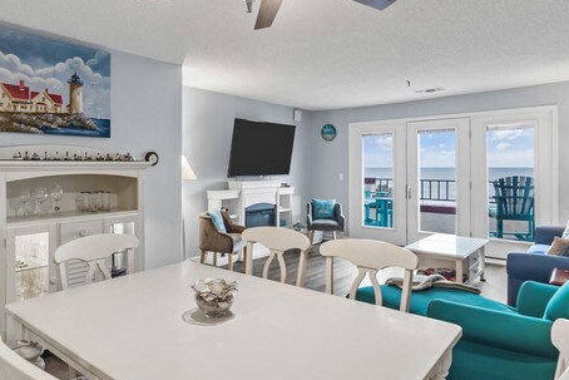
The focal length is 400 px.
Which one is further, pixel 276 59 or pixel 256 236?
pixel 276 59

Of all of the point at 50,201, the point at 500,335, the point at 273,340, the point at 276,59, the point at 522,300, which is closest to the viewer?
the point at 273,340

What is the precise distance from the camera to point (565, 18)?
3.02 metres

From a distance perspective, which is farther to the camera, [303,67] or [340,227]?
[340,227]

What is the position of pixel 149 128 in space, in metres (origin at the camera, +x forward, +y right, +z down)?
(3.80, -1.34, -0.61)

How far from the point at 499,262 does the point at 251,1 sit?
16.6 feet

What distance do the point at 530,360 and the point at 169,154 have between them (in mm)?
3309

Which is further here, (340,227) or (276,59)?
(340,227)

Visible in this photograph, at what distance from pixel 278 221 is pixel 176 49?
139 inches

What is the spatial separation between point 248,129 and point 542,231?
3.90 metres

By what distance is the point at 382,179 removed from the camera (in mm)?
6906

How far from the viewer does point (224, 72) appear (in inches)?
172

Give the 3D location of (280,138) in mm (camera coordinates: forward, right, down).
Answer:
(6450, -86, -844)

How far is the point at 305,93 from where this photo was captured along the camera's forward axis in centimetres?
569

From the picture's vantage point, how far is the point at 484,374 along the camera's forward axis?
2.03 metres

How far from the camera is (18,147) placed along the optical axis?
2.86m

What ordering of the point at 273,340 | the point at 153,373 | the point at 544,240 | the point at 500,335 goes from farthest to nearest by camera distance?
1. the point at 544,240
2. the point at 500,335
3. the point at 273,340
4. the point at 153,373

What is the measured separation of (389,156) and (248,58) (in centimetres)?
369

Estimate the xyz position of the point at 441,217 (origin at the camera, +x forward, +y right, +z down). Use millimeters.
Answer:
(6565, 2495, 433)

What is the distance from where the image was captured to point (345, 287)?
4.44m

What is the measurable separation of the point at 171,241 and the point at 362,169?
408 cm

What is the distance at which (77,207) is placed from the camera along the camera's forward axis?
3.31 metres

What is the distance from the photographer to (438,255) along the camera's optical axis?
3.93 meters
